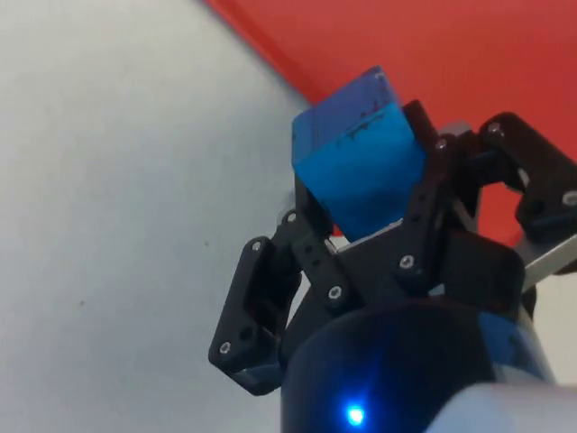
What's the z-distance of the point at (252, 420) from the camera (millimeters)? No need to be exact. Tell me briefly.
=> Approximately 521 millimeters.
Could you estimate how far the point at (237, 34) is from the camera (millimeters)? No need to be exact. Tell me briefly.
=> Approximately 337 millimeters.
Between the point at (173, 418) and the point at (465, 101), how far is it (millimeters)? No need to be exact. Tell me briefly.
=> Just about 374 millimeters.
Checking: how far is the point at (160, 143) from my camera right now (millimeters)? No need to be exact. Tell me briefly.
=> Estimated at 371 millimeters.
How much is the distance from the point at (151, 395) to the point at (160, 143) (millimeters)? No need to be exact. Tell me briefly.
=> Roughly 245 millimeters in a straight line.
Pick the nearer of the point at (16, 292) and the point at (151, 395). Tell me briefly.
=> The point at (16, 292), it seems.
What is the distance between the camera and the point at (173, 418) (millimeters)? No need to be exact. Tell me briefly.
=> About 512 millimeters from the camera.
